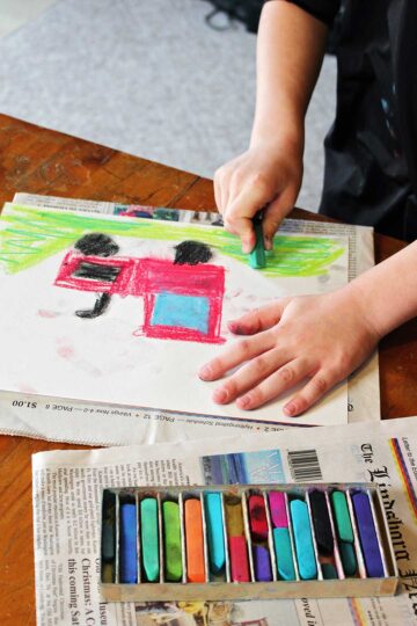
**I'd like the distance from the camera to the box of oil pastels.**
approx. 882 millimeters

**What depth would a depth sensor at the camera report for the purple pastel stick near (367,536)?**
approx. 887 millimeters

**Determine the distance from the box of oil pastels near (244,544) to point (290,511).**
approx. 43 millimeters

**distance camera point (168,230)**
approx. 1141 millimeters

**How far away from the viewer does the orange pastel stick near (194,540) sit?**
approx. 882 millimeters

